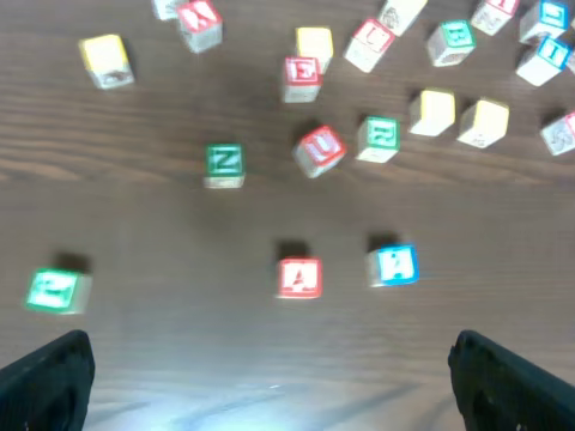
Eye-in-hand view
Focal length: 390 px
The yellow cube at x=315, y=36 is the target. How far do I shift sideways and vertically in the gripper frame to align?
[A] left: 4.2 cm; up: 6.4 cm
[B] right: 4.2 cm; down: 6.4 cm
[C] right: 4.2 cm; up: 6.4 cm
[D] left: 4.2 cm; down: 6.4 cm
[C] right: 4.2 cm; up: 6.4 cm
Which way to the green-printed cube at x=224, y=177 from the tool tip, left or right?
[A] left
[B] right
[A] left
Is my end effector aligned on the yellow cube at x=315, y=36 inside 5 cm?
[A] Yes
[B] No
[B] No
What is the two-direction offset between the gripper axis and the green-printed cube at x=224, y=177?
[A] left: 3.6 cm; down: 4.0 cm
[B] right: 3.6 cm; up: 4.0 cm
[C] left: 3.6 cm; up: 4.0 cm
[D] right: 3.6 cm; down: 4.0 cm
[A] left: 3.6 cm; down: 4.0 cm
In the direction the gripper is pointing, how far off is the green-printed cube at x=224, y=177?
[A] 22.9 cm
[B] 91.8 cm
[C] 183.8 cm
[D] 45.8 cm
[A] 22.9 cm
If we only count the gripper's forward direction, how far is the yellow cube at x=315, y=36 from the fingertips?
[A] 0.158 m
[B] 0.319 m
[B] 0.319 m
